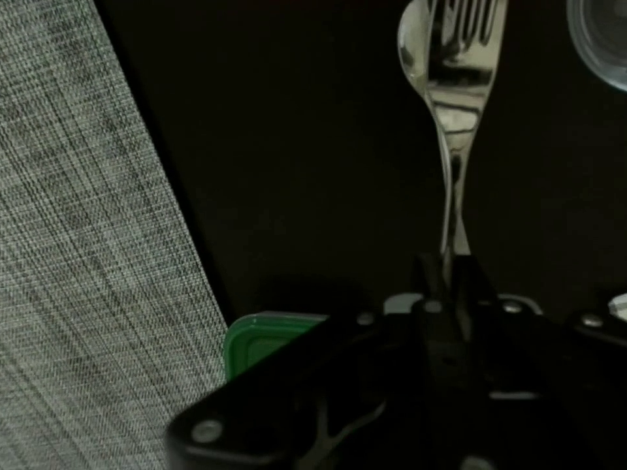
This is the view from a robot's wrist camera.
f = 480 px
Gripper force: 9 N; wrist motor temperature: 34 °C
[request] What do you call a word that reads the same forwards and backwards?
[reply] A palindrome
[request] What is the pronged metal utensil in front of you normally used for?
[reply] It is normally used for picking up food and eating it.
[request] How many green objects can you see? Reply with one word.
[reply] One
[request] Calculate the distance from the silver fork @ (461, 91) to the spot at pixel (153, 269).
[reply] 24.7 centimetres
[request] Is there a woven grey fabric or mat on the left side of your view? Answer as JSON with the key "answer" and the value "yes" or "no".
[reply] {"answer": "yes"}
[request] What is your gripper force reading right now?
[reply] My gripper force reading is 9 N.
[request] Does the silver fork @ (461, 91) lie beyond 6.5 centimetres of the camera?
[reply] yes
